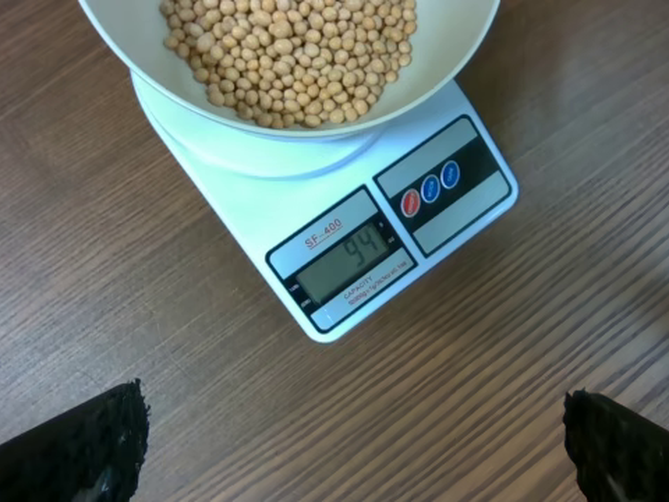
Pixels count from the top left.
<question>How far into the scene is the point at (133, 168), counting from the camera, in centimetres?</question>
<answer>26.1 centimetres</answer>
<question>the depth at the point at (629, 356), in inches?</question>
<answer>10.9 inches</answer>
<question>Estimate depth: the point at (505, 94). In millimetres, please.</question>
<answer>277 millimetres</answer>
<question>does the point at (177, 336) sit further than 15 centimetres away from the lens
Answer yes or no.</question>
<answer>yes</answer>
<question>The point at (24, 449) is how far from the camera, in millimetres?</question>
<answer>68 millimetres</answer>
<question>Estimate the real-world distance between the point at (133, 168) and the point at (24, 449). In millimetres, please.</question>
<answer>218 millimetres</answer>
